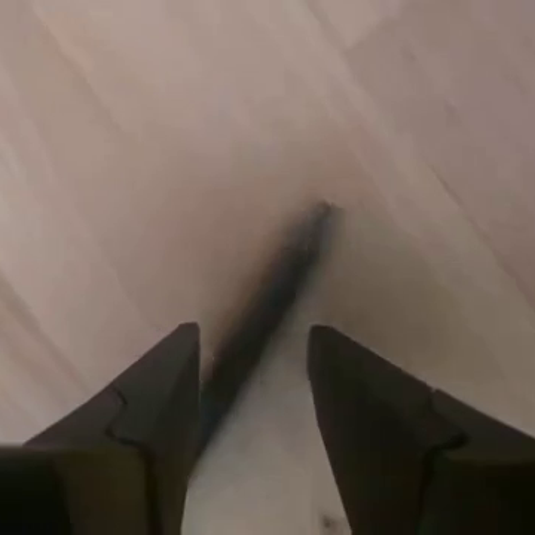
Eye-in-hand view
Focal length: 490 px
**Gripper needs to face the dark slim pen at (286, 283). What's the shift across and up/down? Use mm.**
Right 7 mm, up 14 mm

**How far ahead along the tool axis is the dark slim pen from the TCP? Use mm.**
6 mm

